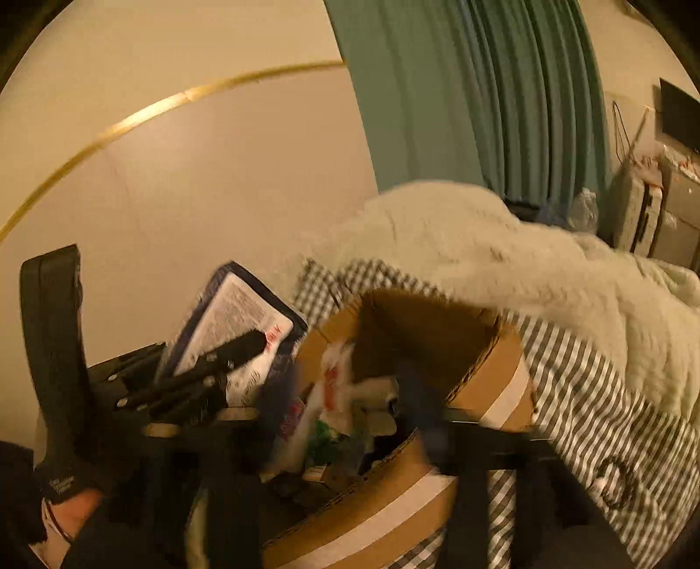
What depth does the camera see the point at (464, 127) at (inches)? Approximately 47 inches
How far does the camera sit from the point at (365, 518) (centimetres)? Approximately 11 centimetres
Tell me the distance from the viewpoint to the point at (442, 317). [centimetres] Approximately 21 centimetres
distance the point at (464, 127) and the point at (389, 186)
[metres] Approximately 0.75 metres
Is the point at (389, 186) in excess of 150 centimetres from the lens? No
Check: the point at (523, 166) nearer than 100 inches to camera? Yes
